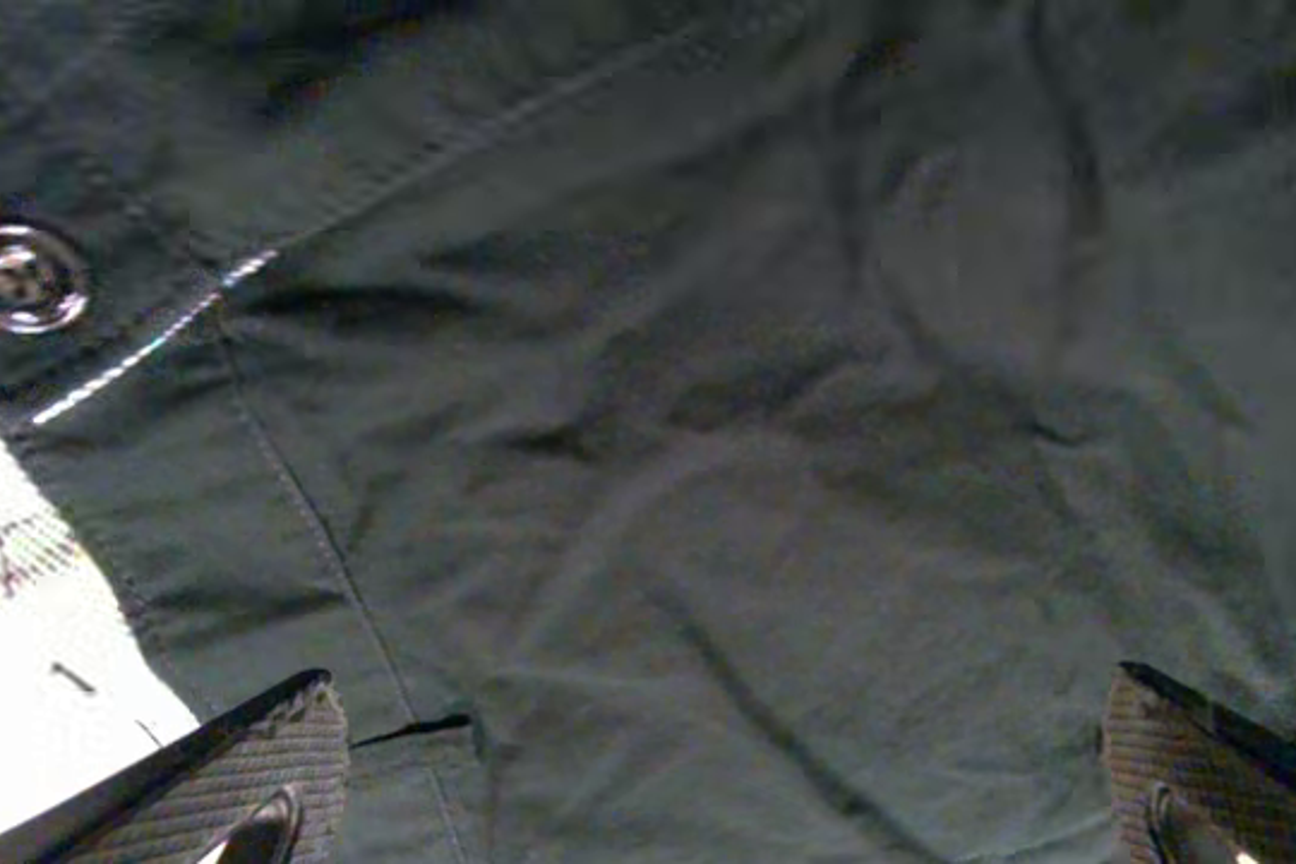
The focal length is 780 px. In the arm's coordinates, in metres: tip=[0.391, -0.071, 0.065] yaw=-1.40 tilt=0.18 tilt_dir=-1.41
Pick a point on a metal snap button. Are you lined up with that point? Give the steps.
Metal snap button: pixel (20, 265)
Spot straight below the gripper: (664, 439)
Gap right in the image ≈ -0.104 m
Gap up in the image ≈ 0.040 m
Image right, in the arm's axes = (cos(yaw), sin(yaw)) = (cos(-1.40), sin(-1.40)) = (0.170, -0.985)
Image up, in the arm's axes = (-sin(yaw), cos(yaw)) = (0.985, 0.170)
Move = gap right × image right + gap up × image up = -0.104 × (0.170, -0.985) + 0.040 × (0.985, 0.170) = (0.022, 0.109) m
New position = tip + move = (0.391, -0.071) + (0.022, 0.109) = (0.413, 0.038) m
Length of the move = √(0.022² + 0.109²) = 0.111 m
Lined up (within 0.02 m)? 0.111 ≥ 0.02, so no
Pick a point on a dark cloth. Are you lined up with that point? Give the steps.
Dark cloth: pixel (841, 363)
Spot straight below the gripper: (664, 439)
Gap right in the image ≈ 0.037 m
Gap up in the image ≈ 0.015 m
Image right, in the arm's axes = (cos(yaw), sin(yaw)) = (cos(-1.40), sin(-1.40)) = (0.170, -0.985)
Image up, in the arm's axes = (-sin(yaw), cos(yaw)) = (0.985, 0.170)
Move = gap right × image right + gap up × image up = 0.037 × (0.170, -0.985) + 0.015 × (0.985, 0.170) = (0.021, -0.034) m
New position = tip + move = (0.391, -0.071) + (0.021, -0.034) = (0.412, -0.105) m
Length of the move = √(0.021² + (-0.034)²) = 0.040 m
Lined up (within 0.02 m)? 0.040 ≥ 0.02, so no
